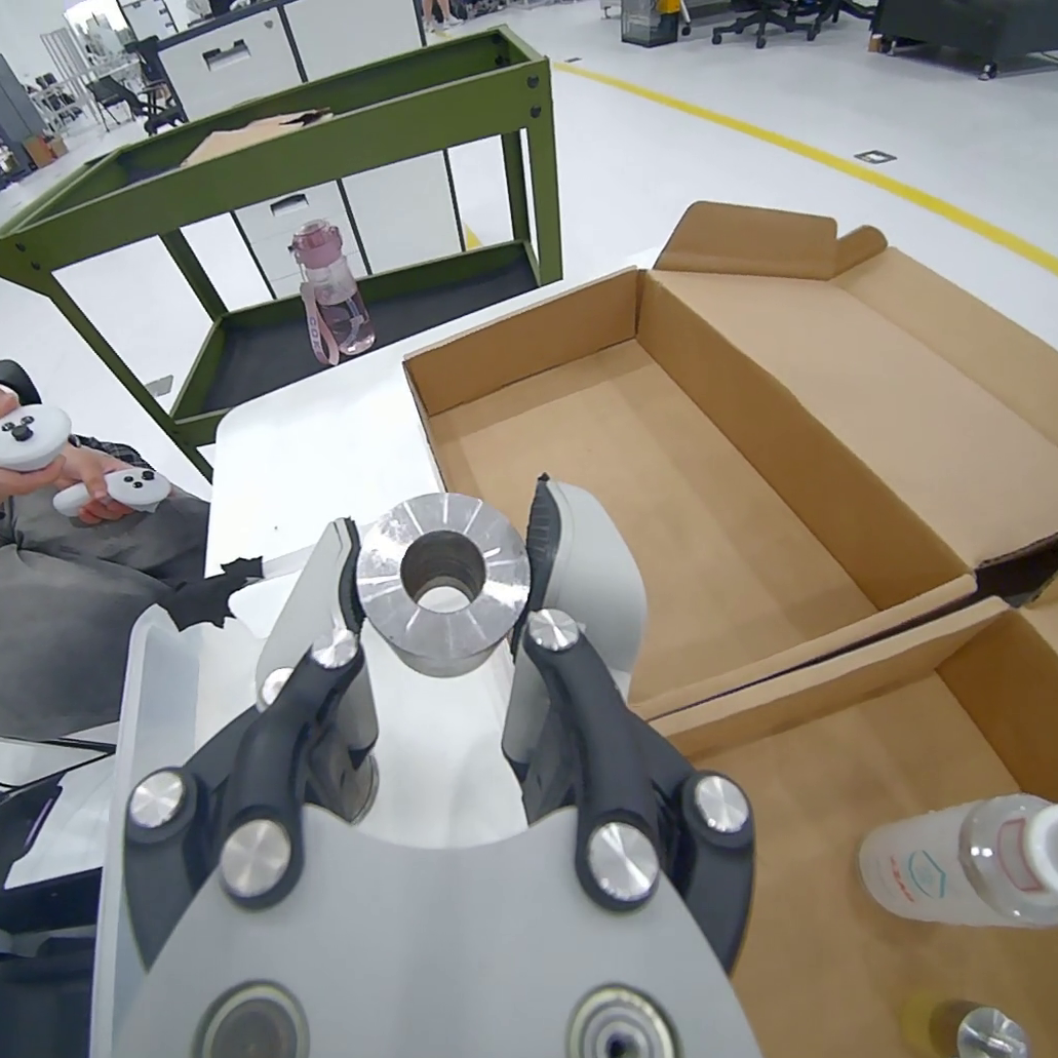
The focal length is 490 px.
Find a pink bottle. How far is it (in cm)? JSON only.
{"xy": [331, 290], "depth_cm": 80.3}
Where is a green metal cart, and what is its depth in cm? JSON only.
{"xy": [541, 164], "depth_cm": 52.2}
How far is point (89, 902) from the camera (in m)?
0.542
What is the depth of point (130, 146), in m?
0.769
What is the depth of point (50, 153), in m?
4.332
